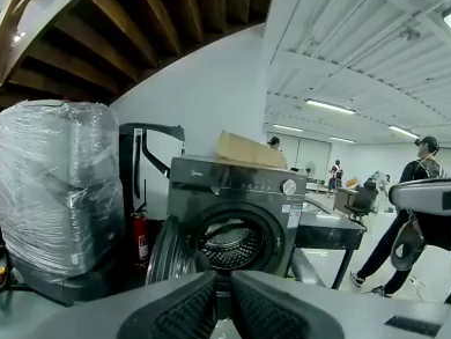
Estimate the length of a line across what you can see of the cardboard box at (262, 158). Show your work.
Actual size ≈ 57.8 cm
Endpoints: (217, 144), (287, 167)
Apparent size = √((287 − 217)² + (167 − 144)²) = 74 px
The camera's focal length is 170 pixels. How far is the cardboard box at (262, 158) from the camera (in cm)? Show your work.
Distance from the camera = focal length × actual size / apparent size = 170 × 57.8 / 74 = 132.8 cm
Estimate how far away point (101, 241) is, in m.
0.810
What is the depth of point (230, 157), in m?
1.245
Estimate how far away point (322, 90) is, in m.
3.184
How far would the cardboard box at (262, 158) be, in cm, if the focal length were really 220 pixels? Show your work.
Distance from the camera = focal length × actual size / apparent size = 220 × 57.8 / 74 = 171.8 cm
